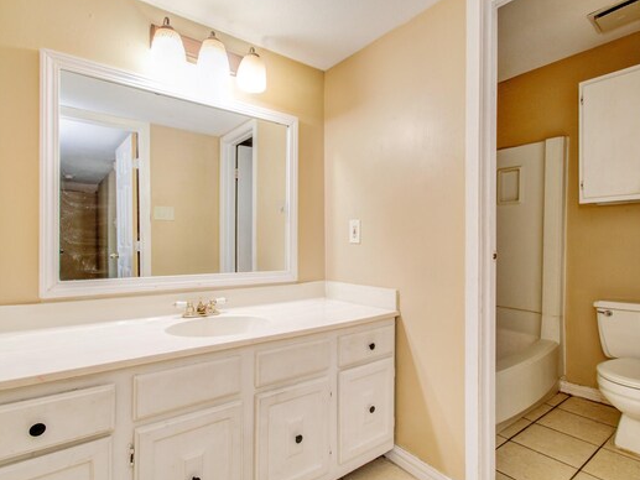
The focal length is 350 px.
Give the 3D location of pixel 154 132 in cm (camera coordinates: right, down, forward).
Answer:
(-76, -49, 161)

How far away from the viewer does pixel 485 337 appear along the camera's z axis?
1435 mm

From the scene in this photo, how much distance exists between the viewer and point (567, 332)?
2445mm

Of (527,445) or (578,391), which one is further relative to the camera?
(578,391)

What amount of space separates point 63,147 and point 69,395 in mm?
954

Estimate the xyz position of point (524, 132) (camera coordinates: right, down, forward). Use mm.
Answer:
(1520, -798, 2678)

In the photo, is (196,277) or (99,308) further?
(196,277)

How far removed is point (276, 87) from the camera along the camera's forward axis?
1.96m

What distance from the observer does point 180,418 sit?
1.10 meters

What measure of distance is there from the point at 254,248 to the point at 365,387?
0.89 m

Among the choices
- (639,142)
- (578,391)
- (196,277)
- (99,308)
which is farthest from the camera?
(578,391)

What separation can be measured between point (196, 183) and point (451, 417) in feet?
5.20

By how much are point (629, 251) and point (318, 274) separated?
1907 millimetres

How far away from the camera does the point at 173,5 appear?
1.56 meters

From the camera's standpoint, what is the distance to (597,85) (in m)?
2.18

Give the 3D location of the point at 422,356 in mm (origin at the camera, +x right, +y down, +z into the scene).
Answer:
(475, 544, 1637)

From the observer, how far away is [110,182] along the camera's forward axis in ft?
4.82

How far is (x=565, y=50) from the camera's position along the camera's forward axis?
2.32 m

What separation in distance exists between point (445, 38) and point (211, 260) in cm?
147

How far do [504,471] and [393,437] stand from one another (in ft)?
1.75

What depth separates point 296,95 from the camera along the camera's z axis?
80.4 inches

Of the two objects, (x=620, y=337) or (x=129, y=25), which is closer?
(x=129, y=25)

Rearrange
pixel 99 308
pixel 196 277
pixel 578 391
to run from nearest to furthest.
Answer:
pixel 99 308, pixel 196 277, pixel 578 391
